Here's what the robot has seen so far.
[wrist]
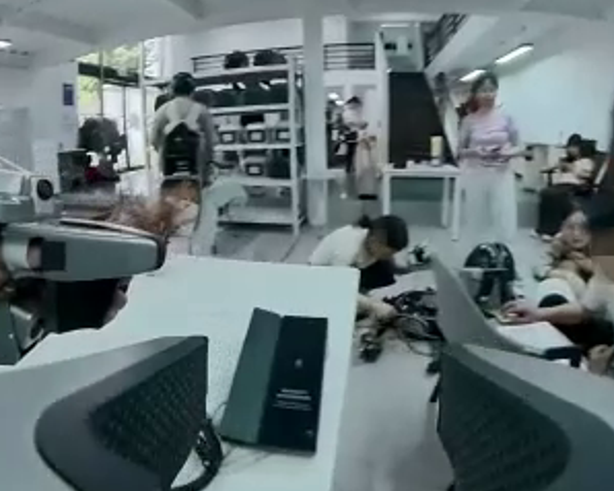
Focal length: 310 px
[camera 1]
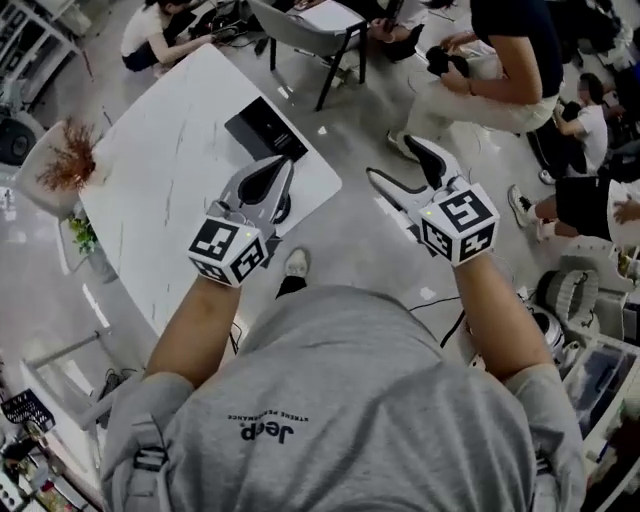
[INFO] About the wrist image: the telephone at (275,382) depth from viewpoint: 0.42 m.
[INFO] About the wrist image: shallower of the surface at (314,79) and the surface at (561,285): The surface at (561,285).
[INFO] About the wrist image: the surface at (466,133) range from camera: 1.93 m.
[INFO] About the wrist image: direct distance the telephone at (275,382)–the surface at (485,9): 4.21 m.
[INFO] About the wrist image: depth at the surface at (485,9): 2.65 m.
